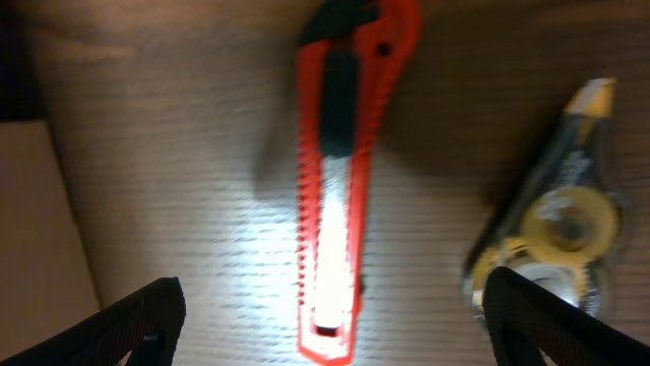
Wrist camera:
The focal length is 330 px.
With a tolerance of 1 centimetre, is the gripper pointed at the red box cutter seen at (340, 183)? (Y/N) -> N
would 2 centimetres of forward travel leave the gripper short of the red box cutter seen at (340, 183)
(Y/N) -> Y
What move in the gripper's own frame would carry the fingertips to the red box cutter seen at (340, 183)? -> right by 0.7 centimetres, up by 2.0 centimetres, forward by 3.8 centimetres
